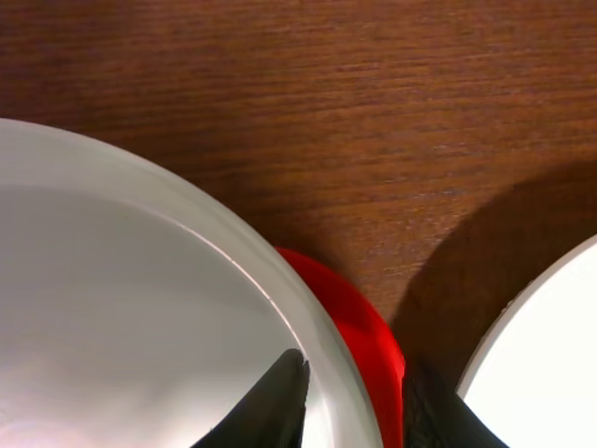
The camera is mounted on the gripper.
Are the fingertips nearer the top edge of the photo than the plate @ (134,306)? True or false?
False

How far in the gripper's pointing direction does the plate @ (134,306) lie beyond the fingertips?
21 mm

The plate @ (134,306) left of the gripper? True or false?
True

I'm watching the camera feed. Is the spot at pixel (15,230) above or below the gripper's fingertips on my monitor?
Above

